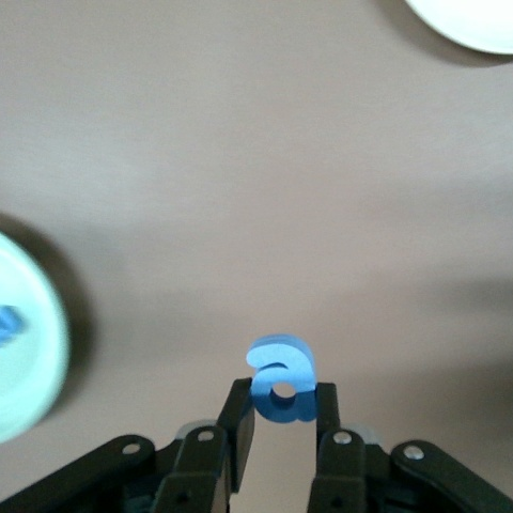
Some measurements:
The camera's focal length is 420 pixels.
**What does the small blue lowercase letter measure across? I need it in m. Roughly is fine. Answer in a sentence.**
The small blue lowercase letter has a width of 0.02 m.

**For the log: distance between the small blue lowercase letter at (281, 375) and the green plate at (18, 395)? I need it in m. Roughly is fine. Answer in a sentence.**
The Euclidean distance from the small blue lowercase letter to the green plate measures 0.32 m.

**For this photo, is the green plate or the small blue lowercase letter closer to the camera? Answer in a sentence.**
From the camera's viewpoint, the closer of the green plate and the small blue lowercase letter is the small blue lowercase letter.

